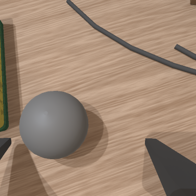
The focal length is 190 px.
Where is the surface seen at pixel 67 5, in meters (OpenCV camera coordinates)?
(-0.030, -0.088, 0.179)

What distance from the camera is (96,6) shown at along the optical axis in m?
0.178

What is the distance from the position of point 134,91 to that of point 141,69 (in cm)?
2.1

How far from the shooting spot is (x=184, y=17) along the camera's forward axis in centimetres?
16.9

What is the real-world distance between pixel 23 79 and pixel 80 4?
3.58 inches

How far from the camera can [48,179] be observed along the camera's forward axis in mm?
118

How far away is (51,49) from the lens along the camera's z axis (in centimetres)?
15.9

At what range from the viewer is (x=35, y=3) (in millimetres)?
182

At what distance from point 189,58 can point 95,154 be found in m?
0.105

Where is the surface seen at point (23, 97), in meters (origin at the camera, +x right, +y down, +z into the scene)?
(-0.056, -0.001, 0.142)

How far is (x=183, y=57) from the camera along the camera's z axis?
0.152 metres

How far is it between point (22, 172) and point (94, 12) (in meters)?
0.145

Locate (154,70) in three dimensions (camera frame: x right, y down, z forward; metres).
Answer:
(0.044, -0.021, 0.148)

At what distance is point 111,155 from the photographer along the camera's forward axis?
0.404 feet

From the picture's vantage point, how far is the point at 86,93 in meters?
0.142

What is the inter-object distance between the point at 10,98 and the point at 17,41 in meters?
0.055

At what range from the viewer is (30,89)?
144 millimetres
